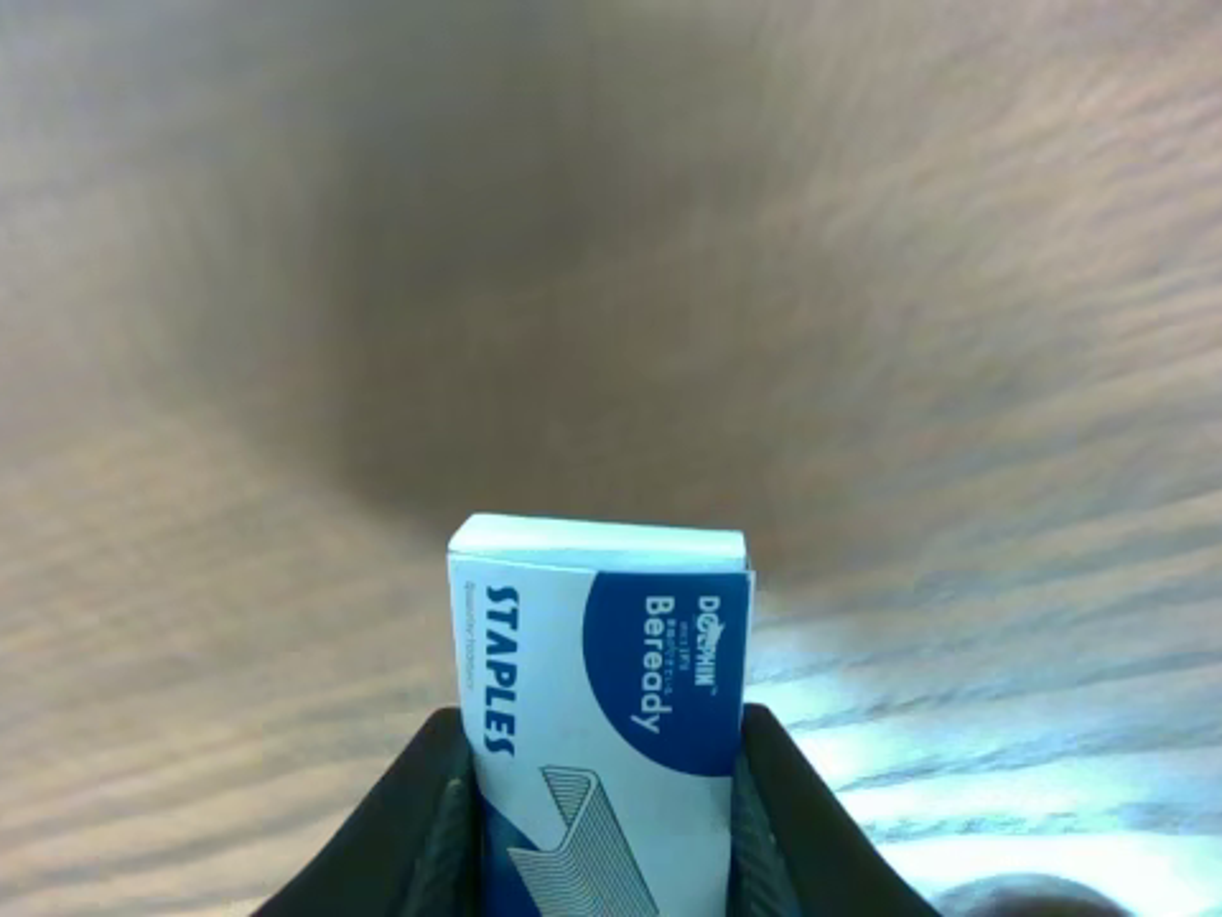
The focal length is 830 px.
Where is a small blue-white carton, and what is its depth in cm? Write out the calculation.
Location: (602, 610)
Edges: (464, 715), (739, 715)
Size in the image = 739 - 464 = 275 px
True size ≈ 2.7 cm
Depth = focal length × true size / size in the image = 830 × 2.7 / 275 = 8.1 cm
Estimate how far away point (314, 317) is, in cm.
15.9
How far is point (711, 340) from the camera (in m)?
0.149
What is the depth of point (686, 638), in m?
0.079
